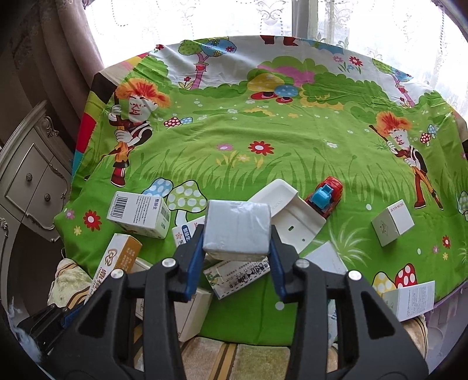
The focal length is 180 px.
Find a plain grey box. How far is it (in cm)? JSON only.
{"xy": [237, 229], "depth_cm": 10.5}
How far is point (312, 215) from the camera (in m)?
0.197
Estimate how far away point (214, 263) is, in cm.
16.4
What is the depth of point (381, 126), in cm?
30.1
